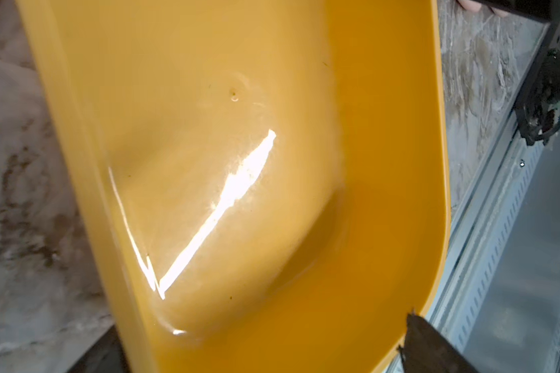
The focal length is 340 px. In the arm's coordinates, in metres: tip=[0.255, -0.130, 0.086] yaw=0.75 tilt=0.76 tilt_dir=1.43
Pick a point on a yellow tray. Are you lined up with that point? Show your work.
Yellow tray: pixel (241, 74)
Spot straight below the gripper: (179, 263)
Error right in the image ≈ 0.030 m
Error up in the image ≈ 0.080 m
Image right, in the arm's axes = (cos(yaw), sin(yaw)) = (cos(0.75), sin(0.75)) = (0.732, 0.682)
Image up, in the arm's axes = (-sin(yaw), cos(yaw)) = (-0.682, 0.732)
Move = error right × image right + error up × image up = 0.030 × (0.732, 0.682) + 0.080 × (-0.682, 0.732) = (-0.033, 0.079) m
New position = tip + move = (0.255, -0.130) + (-0.033, 0.079) = (0.222, -0.051) m
Distance to move = √((-0.033)² + 0.079²) = 0.086 m
Lined up (within 0.02 m)? 0.086 ≥ 0.02, so no
